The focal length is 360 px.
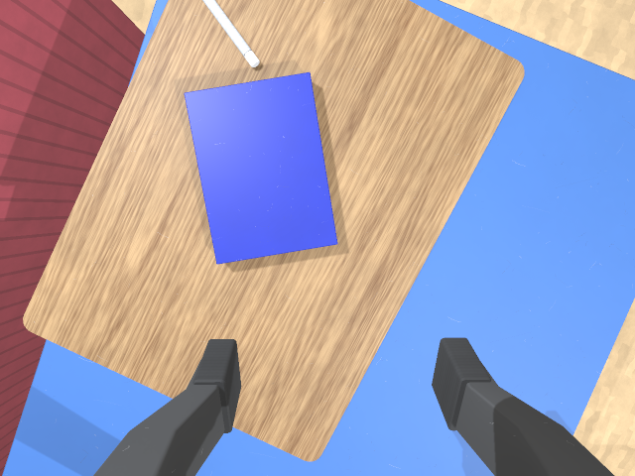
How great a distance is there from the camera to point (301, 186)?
0.383 m

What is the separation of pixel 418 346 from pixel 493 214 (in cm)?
17.8

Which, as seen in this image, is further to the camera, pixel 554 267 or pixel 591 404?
pixel 591 404

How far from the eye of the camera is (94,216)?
0.409 metres

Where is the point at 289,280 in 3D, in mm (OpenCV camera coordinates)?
(-33, 49, 419)

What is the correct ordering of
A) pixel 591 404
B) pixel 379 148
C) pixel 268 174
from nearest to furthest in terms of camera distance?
1. pixel 268 174
2. pixel 379 148
3. pixel 591 404

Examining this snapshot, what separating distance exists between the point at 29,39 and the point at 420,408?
870 millimetres

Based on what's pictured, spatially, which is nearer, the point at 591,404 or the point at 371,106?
the point at 371,106

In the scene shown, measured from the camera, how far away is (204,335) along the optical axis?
0.422 metres

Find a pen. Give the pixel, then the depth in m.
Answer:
(232, 32), 0.385 m

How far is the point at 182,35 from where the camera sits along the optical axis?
15.53 inches

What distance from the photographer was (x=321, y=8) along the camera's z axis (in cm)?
39.4

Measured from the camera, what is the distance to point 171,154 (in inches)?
15.93

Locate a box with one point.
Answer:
[262, 168]

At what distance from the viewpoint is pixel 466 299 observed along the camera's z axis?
42.6cm

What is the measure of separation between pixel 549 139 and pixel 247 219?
0.353m

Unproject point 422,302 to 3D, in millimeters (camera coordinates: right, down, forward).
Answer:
(124, 77, 425)

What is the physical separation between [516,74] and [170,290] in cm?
46.3

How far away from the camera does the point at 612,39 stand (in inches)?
43.03
